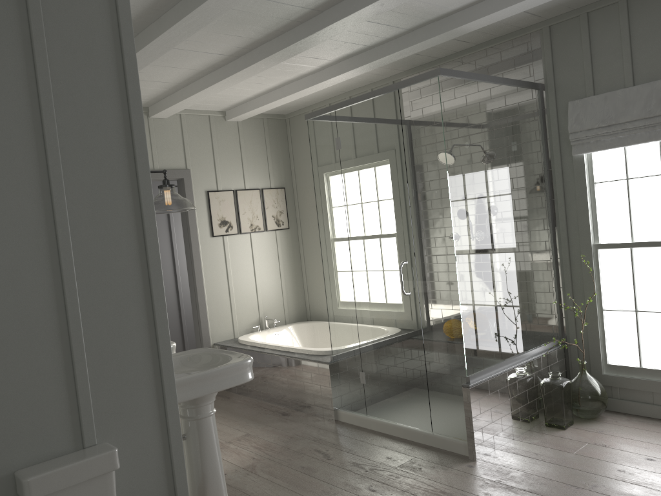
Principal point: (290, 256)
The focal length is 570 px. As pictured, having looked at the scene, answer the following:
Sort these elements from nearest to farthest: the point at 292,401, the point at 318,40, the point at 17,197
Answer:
the point at 17,197 < the point at 318,40 < the point at 292,401

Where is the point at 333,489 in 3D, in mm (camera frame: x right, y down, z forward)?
(243, 1330, 3260)

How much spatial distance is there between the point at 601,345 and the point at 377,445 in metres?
1.73

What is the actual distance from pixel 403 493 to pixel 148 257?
6.39ft

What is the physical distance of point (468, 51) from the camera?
452 cm

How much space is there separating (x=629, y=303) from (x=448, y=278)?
4.50 feet

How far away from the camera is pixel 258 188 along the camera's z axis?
6.07 m

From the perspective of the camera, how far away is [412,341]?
12.4ft

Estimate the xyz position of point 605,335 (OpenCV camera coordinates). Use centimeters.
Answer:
(220, 55, 399)

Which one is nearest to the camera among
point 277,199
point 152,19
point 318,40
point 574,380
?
point 152,19

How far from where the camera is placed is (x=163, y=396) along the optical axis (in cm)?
231

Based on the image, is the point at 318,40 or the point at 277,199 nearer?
the point at 318,40

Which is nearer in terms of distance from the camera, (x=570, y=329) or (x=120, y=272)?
(x=120, y=272)

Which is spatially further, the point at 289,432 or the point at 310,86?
the point at 310,86

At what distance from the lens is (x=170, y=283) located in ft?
22.4

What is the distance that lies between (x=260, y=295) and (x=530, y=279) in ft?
9.47

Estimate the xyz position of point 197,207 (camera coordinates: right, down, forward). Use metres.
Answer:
(-0.92, -0.49, 5.62)

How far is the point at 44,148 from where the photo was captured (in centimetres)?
206

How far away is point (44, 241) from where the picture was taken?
2047 mm

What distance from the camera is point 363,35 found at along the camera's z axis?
3.94 meters

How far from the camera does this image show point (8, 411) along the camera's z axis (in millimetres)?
1953

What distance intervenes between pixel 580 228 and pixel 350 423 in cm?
218

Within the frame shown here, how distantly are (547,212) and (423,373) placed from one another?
5.07ft
